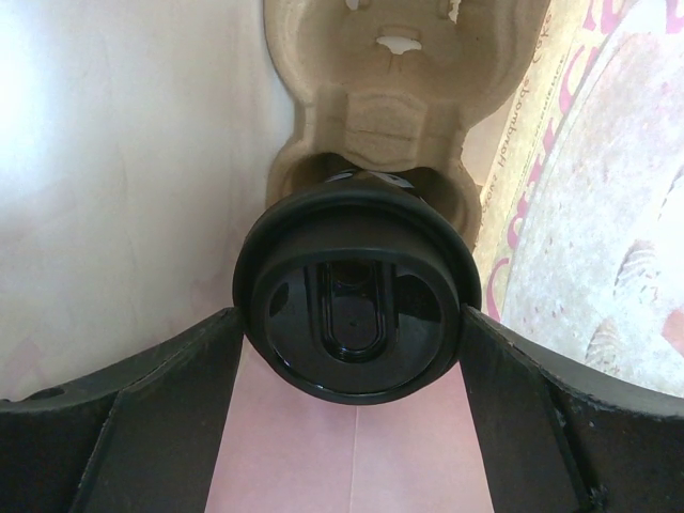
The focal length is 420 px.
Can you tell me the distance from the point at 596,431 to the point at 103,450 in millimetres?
77

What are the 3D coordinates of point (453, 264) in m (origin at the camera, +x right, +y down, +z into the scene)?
(0.033, 0.000, 0.133)

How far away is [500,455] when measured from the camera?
0.103 m

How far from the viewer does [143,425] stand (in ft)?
0.259

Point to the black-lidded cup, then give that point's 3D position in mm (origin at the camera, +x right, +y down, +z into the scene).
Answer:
[353, 353], at (1, 29, 136)

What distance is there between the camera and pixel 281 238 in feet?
0.411

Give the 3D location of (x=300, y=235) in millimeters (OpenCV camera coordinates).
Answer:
(-14, -8, 122)

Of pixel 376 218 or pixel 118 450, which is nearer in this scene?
pixel 118 450

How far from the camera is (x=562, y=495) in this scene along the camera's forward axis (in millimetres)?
75

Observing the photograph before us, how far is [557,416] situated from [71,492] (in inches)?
3.17

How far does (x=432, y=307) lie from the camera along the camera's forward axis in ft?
0.419

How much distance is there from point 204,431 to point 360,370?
0.051 m

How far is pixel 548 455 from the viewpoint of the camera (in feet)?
0.257

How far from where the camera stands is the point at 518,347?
101 mm

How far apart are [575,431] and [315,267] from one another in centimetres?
7.6

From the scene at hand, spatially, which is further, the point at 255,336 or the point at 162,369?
the point at 255,336

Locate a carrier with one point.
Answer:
[374, 96]

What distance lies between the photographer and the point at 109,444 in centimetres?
6.8

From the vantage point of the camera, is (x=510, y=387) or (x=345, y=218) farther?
(x=345, y=218)
